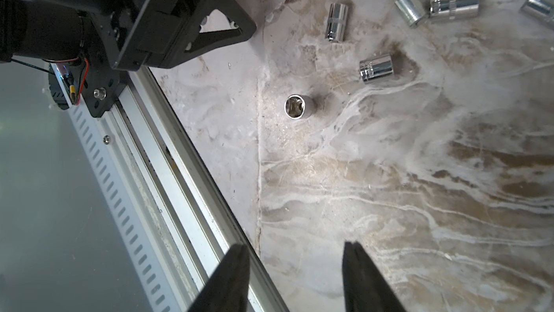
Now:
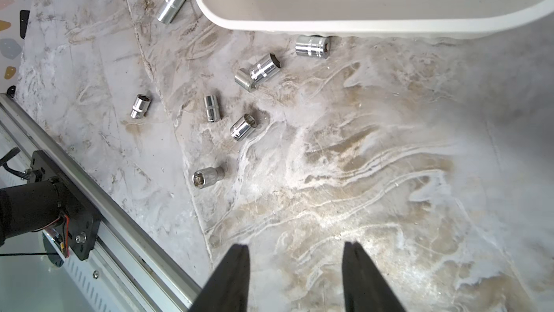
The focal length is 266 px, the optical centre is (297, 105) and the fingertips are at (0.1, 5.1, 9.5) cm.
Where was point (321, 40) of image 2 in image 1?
out of view
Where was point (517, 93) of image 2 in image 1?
out of view
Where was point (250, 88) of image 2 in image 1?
[413, 23]
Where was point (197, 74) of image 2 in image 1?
out of view
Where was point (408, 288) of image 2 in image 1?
out of view
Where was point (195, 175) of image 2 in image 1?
[291, 99]
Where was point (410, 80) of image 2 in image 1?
out of view
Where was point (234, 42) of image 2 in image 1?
out of view
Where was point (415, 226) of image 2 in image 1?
out of view
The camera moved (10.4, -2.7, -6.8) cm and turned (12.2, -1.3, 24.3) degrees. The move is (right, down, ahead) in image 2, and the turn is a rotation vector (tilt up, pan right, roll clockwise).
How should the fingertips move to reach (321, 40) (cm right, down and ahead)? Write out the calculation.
Match in image 1: out of view, so can't triangulate
Depth by eye ≈ 21.4 cm
Right of the camera ≈ 2.0 cm
Down from the camera ≈ -4.9 cm
From the fingertips = (right, down, depth) - fingertips = (2.0, -4.9, 21.4) - (0.1, 5.1, 9.5) = (1.9, -10.0, 11.9) cm
If I closed now, would that point be between the fingertips? no
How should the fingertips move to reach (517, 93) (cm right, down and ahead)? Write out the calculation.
Match in image 1: out of view, so can't triangulate
Depth by eye ≈ 16.8 cm
Right of the camera = (x - centre x) × depth / focal length = (517 - 297) × 16.8 / 266 = 13.9 cm
Down from the camera = (y - centre y) × depth / focal length = (93 - 105) × 16.8 / 266 = -0.8 cm
From the fingertips = (right, down, depth) - fingertips = (13.9, -0.8, 16.8) - (0.1, 5.1, 9.5) = (13.8, -5.9, 7.3) cm
If I closed now, would that point be between the fingertips? no
